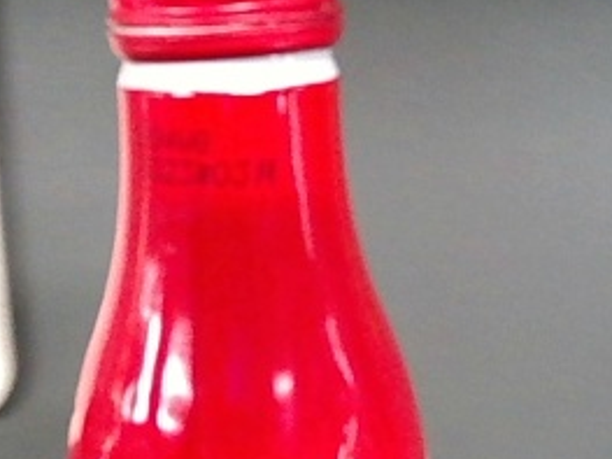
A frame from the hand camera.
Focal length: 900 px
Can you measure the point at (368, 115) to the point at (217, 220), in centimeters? I get 35 cm.
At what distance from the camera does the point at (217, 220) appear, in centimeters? Approximately 10 cm.
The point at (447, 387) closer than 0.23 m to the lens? no
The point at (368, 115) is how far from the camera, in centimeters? Depth: 45 cm.
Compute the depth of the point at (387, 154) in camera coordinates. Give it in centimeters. Maybe 45 cm.
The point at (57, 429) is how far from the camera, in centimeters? Its depth is about 47 cm.
